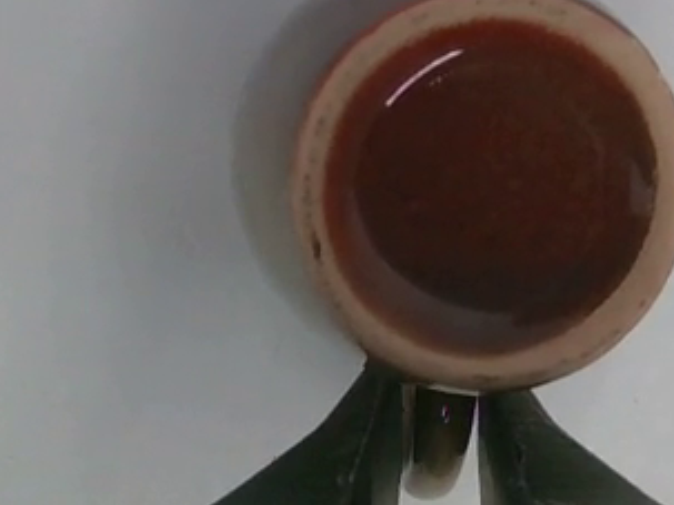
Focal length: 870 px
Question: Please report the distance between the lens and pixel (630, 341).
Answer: 17 cm.

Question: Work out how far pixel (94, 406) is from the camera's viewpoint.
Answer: 17 cm.

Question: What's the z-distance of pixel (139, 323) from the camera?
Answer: 17 cm.

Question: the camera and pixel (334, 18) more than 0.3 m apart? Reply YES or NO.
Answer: NO.

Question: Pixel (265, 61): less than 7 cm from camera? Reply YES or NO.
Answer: NO.

